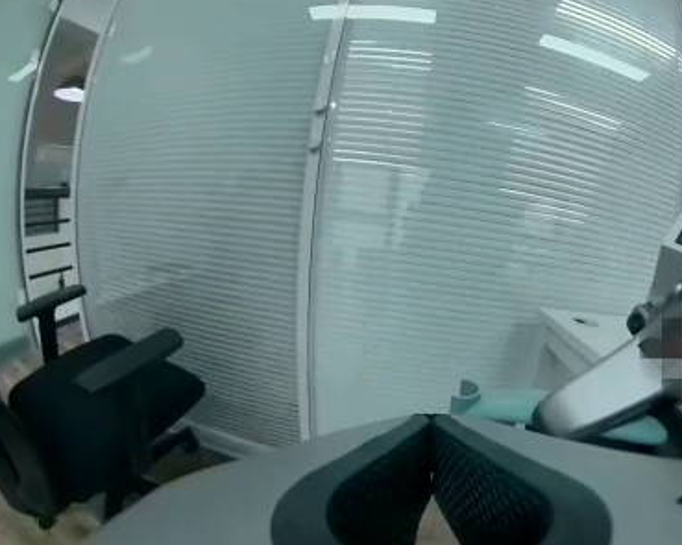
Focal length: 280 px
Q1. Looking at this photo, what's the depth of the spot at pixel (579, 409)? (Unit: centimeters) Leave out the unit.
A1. 8.4

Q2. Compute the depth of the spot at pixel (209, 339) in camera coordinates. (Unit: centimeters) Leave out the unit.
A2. 91.0

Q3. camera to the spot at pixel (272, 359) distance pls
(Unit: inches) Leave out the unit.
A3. 33.9

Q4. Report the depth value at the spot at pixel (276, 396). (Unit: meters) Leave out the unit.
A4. 0.893

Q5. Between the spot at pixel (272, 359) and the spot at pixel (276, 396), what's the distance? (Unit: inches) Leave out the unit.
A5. 5.5

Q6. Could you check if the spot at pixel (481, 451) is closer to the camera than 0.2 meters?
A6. yep

